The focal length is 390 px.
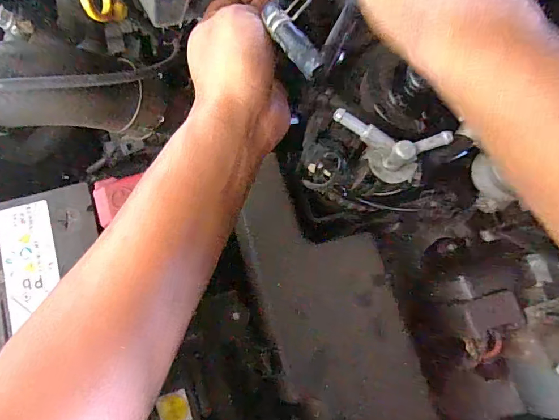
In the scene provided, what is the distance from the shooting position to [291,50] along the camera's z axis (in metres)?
0.240

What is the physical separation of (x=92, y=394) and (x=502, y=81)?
0.246 meters

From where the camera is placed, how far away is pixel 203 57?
24.6 cm

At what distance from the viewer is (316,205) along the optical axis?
0.339 metres

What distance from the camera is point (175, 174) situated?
0.221 meters

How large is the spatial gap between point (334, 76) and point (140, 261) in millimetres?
194

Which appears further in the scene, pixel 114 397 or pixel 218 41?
pixel 218 41

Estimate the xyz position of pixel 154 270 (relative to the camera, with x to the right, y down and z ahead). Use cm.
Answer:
(-7.3, 3.5, 21.9)

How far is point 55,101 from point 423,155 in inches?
10.77

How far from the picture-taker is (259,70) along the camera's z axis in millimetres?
237

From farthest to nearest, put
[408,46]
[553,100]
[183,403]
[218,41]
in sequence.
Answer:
[183,403] > [218,41] > [408,46] > [553,100]

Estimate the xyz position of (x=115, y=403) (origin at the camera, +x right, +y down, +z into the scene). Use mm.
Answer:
(-92, 108, 207)

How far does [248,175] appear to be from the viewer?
0.250m

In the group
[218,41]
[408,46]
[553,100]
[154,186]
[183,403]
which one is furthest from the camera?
[183,403]

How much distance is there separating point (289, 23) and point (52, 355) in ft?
0.756

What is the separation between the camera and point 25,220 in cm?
29.0

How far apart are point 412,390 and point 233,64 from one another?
271mm

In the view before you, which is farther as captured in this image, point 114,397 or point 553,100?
point 114,397

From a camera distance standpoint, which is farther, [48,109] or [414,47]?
[48,109]

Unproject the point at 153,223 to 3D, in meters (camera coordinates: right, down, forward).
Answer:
(-0.073, 0.008, 0.217)

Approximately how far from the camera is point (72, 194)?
0.992 feet

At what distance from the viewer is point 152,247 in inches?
8.56

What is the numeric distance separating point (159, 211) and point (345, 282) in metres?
0.180
